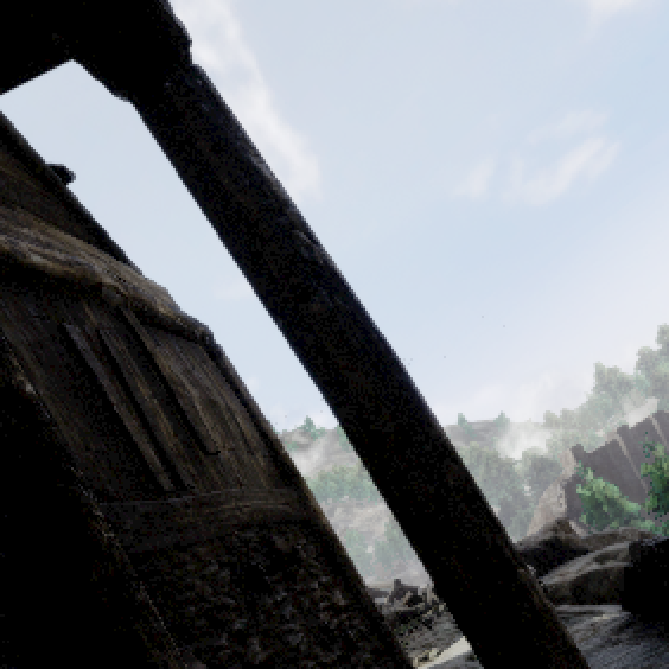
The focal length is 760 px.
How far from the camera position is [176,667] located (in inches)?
157

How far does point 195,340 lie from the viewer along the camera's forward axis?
907 centimetres

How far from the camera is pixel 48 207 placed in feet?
25.5

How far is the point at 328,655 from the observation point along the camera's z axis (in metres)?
6.81

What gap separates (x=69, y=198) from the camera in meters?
8.12

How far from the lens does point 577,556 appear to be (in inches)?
670

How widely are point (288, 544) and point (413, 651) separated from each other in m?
7.25

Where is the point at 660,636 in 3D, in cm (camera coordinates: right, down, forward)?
(299, 275, 646)

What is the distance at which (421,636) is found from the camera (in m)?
14.3

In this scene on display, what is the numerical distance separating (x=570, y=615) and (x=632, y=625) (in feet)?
10.3

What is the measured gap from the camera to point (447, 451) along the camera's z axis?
359 centimetres

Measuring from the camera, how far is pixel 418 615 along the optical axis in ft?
60.7

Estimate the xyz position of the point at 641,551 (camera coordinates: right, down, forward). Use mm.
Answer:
(2848, 2007, 6696)

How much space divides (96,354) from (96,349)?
7 centimetres

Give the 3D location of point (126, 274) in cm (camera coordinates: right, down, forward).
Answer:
(-220, -58, 844)
